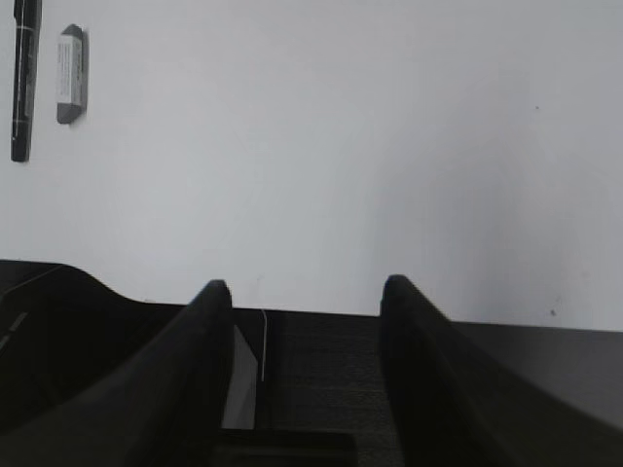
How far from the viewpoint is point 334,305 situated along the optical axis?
1.121 ft

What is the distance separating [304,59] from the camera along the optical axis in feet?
1.077

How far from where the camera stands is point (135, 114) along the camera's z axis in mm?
328

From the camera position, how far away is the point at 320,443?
32.7cm

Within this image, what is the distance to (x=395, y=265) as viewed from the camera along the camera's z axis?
0.340 metres

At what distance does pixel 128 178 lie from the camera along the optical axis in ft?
1.088

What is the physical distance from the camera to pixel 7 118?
0.327 m

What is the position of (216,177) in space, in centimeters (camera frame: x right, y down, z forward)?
(-6.7, -2.6, 33.3)

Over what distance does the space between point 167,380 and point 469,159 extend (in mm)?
300

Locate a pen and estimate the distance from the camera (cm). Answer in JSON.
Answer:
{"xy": [21, 79], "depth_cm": 31.8}

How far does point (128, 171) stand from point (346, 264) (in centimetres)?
16.5

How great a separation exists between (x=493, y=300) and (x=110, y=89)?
30.4cm

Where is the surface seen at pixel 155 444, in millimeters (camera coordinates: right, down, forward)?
(-20, 29, 61)

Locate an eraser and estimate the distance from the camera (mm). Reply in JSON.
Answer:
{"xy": [68, 73], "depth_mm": 312}

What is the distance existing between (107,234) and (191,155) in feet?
0.265

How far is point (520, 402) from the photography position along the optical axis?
0.070 meters
